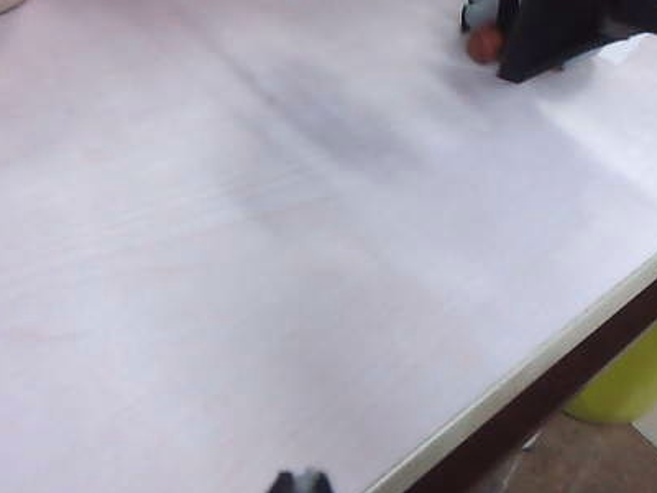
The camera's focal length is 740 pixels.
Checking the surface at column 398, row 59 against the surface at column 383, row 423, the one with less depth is the surface at column 383, row 423.
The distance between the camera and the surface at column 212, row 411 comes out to 20cm.
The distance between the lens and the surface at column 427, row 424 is 20cm.
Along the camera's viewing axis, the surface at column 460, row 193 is 26cm out.
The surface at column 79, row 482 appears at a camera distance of 19cm.
